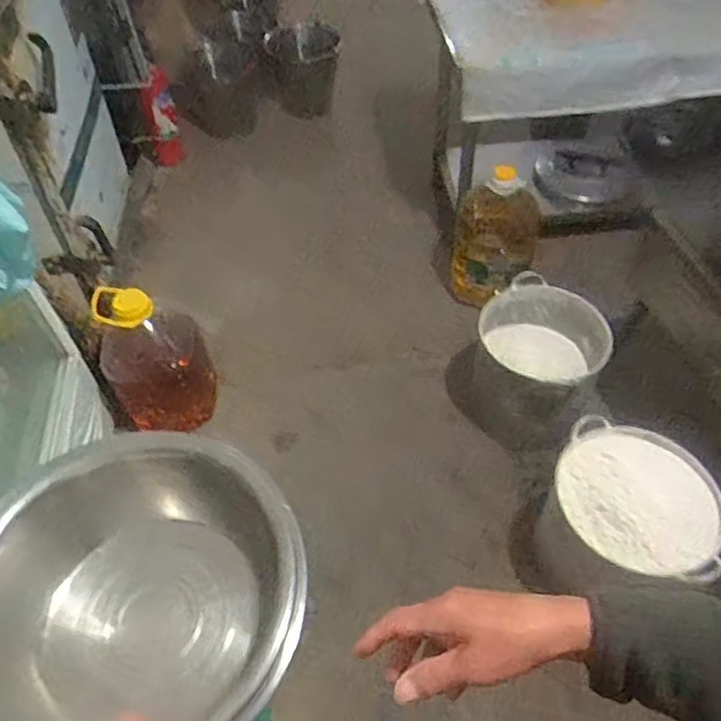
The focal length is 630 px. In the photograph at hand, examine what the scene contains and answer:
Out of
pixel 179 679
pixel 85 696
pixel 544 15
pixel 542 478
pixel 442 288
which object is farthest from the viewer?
pixel 442 288

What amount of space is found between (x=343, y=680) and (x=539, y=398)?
2.486 feet

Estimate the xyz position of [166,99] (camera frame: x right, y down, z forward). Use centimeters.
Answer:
(-70.5, -94.8, 230.6)

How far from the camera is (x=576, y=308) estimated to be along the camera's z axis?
1574 mm

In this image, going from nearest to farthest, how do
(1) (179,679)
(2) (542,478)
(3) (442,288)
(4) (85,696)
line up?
(4) (85,696) → (1) (179,679) → (2) (542,478) → (3) (442,288)

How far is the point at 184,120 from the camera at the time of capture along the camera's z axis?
236.3 centimetres

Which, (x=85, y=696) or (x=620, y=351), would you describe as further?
(x=620, y=351)

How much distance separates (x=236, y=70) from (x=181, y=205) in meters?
0.72

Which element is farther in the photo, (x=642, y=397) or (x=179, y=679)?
(x=642, y=397)

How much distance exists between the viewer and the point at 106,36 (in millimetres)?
1953

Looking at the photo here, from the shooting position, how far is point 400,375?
1769 millimetres

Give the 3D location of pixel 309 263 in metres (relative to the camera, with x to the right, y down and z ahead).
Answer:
(-0.179, -0.338, 2.199)

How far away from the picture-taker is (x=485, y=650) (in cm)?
45.1

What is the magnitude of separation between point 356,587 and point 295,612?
26.32 inches

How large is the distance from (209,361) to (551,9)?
118.6 cm

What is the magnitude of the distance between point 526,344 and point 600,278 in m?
0.70

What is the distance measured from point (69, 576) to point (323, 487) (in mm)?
757

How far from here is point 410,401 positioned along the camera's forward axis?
1718 mm

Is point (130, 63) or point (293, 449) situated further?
point (130, 63)

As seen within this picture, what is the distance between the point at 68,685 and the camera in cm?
91.1

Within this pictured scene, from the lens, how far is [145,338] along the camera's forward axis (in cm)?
151.3

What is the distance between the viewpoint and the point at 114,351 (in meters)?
1.51

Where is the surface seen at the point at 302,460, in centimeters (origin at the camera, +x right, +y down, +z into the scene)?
(-15.5, 26.6, 167.1)
